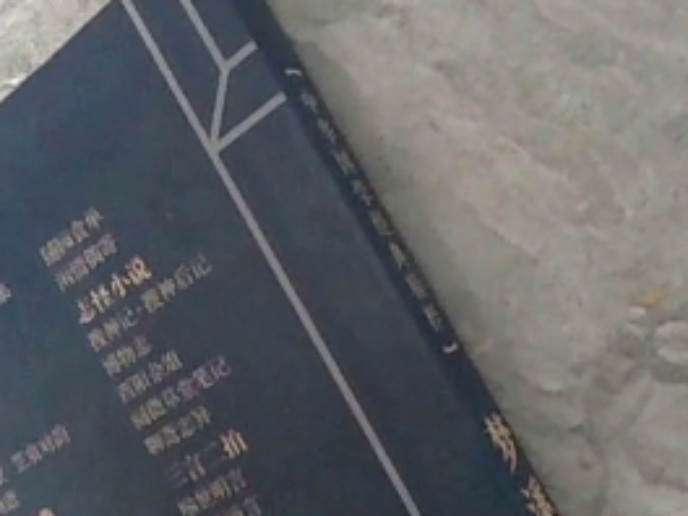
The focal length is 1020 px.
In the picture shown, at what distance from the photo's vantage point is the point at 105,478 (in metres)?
0.107

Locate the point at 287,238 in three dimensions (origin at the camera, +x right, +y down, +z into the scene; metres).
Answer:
(-0.005, -0.002, 0.096)

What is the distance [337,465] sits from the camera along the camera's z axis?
9.6cm

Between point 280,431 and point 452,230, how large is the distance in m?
0.025

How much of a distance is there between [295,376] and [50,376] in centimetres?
3.0

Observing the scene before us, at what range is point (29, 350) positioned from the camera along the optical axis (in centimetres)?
11.0

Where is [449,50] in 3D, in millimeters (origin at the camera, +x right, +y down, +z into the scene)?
(10, -19, 97)

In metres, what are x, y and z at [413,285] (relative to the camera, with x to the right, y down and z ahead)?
(0.006, 0.003, 0.095)

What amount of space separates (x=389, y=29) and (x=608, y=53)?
0.021 meters

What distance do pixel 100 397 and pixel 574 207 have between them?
0.171 ft

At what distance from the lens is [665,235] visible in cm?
9.1

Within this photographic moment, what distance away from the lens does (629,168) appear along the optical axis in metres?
0.091

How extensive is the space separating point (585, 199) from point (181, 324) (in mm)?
41

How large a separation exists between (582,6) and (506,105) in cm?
1.1

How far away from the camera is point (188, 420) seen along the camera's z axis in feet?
0.335

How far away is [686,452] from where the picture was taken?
0.299ft

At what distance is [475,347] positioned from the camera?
98mm

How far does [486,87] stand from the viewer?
96mm
